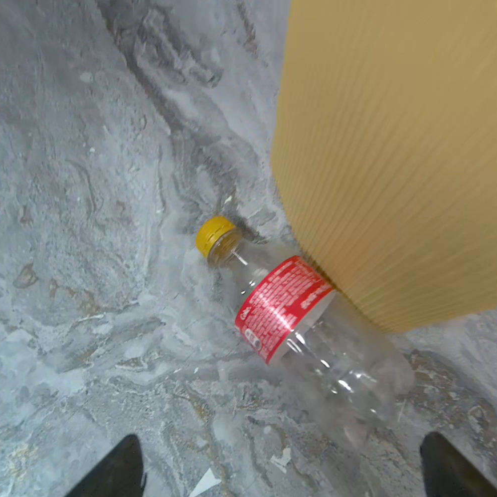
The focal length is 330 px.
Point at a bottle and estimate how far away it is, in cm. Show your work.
Location: (292, 320)
Edge pixels: (260, 356), (335, 289)
Size in pixels = √((335 - 260)² + (356 - 289)²) = 101 px
Real size ≈ 5.6 cm
Distance from the camera = focal length × real size / size in pixels = 330 × 5.6 / 101 = 18.3 cm
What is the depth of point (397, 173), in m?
0.124
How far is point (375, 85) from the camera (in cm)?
11.9
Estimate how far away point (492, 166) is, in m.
0.091
